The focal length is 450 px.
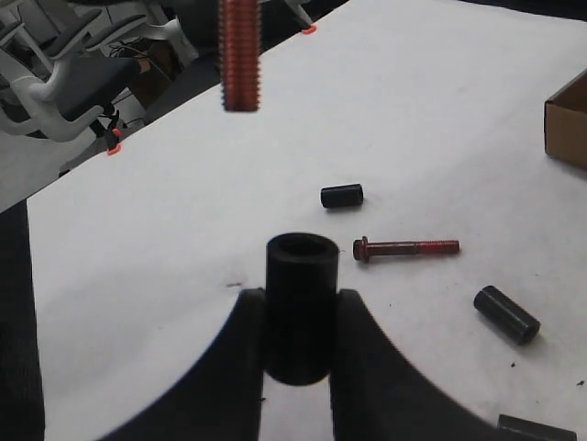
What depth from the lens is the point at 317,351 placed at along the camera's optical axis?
4.28 inches

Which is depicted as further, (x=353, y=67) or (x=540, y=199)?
(x=353, y=67)

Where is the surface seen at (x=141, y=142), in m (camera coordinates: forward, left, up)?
(0.589, 0.202, 0.077)

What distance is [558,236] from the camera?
0.982 feet

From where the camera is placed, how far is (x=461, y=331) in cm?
27.5

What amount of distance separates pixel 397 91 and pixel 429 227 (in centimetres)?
19.7

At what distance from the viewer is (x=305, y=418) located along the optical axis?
26.9 centimetres

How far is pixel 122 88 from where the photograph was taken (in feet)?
5.489

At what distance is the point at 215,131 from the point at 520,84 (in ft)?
1.092

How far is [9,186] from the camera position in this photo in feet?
6.627

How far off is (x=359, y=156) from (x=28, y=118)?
1571 mm

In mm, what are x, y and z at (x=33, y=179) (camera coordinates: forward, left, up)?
(1988, 1150, 97)

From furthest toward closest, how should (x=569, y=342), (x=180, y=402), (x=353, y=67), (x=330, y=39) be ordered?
1. (x=330, y=39)
2. (x=353, y=67)
3. (x=569, y=342)
4. (x=180, y=402)

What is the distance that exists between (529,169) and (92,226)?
425mm

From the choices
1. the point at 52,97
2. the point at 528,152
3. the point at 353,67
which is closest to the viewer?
the point at 528,152

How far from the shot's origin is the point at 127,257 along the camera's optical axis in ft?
1.409

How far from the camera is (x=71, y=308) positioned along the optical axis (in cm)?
40.5

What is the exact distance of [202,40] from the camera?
1442 millimetres

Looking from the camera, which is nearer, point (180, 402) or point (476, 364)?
point (180, 402)

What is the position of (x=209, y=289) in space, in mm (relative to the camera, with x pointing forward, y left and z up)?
(367, 71, -71)

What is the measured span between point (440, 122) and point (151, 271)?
0.297m

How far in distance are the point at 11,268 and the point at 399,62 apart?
47.5 centimetres

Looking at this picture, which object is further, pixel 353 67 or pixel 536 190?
pixel 353 67
